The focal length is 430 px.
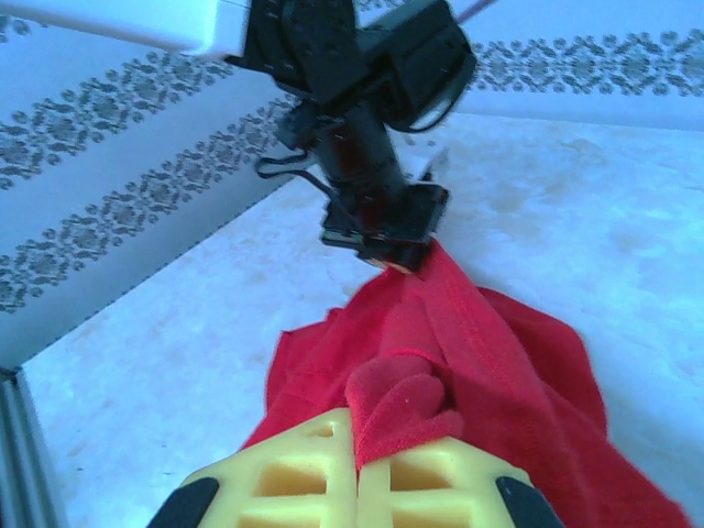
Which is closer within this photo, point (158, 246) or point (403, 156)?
point (403, 156)

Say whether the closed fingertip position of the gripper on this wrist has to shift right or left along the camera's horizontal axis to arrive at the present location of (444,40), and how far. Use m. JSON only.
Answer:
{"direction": "right", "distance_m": 0.060}

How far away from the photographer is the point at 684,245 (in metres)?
0.369

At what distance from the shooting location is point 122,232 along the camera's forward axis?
62.2cm

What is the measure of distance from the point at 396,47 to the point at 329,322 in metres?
0.239

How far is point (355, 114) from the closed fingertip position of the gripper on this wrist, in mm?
216

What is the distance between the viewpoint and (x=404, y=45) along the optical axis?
0.891ft

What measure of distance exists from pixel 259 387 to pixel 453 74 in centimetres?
29.9

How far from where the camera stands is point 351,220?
35.1cm

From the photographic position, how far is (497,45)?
601mm

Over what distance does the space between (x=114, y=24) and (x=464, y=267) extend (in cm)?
33.9

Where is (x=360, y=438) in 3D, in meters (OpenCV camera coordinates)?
(0.001, 0.030, 0.076)

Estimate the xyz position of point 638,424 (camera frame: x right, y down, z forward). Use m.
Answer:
(0.183, 0.099, 0.273)

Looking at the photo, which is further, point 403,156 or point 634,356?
point 403,156

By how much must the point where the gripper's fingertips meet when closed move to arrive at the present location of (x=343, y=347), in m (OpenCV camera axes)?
(-0.008, 0.030, 0.268)

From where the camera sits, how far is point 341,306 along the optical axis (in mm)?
438

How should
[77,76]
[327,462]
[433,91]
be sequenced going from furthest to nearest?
[77,76] → [433,91] → [327,462]

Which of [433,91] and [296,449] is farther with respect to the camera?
[433,91]

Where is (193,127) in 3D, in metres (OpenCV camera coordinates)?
(-0.238, -0.212, 0.644)

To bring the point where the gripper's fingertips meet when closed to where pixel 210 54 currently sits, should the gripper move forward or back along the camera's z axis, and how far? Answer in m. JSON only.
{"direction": "forward", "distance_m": 0.122}

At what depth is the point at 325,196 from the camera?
0.626 meters

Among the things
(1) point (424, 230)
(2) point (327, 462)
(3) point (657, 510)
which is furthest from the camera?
(1) point (424, 230)

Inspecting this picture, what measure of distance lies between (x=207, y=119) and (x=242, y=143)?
6.9cm

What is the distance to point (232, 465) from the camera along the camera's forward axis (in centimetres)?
6.7

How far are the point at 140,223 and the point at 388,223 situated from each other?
45.1 cm

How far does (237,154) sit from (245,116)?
63 mm

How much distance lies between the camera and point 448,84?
291 millimetres
